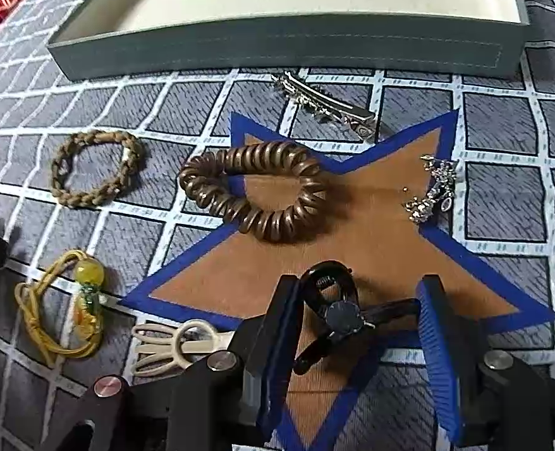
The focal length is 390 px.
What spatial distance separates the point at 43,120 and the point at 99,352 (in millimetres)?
171

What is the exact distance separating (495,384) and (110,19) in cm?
32.7

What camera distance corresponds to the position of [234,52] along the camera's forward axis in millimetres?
190

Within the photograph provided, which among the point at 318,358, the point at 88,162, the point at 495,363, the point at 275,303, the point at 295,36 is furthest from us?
the point at 88,162

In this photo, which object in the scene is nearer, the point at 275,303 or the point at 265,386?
the point at 265,386

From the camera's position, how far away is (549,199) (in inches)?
5.10

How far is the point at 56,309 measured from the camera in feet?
0.530

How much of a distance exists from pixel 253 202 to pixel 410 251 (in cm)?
6.5

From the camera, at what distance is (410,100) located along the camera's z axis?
0.550 ft

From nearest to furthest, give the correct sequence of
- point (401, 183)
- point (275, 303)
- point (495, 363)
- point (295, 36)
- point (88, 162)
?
point (495, 363) < point (275, 303) < point (401, 183) < point (295, 36) < point (88, 162)

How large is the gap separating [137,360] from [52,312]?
0.183ft

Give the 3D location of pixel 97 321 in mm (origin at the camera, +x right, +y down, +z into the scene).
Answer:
(-77, 40, 147)

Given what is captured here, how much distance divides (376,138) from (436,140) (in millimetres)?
26

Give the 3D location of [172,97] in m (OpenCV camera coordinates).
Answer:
(-0.061, -0.069, 0.204)

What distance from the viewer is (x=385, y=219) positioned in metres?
0.144

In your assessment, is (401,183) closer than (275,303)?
No

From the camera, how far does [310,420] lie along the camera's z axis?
12.0 centimetres

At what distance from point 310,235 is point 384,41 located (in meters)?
0.097

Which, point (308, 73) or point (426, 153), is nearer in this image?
point (426, 153)

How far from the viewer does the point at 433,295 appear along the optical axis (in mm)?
101

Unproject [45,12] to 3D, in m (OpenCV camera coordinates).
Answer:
(-0.279, -0.224, 0.336)

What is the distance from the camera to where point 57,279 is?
168mm

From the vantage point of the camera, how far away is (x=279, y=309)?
0.096m
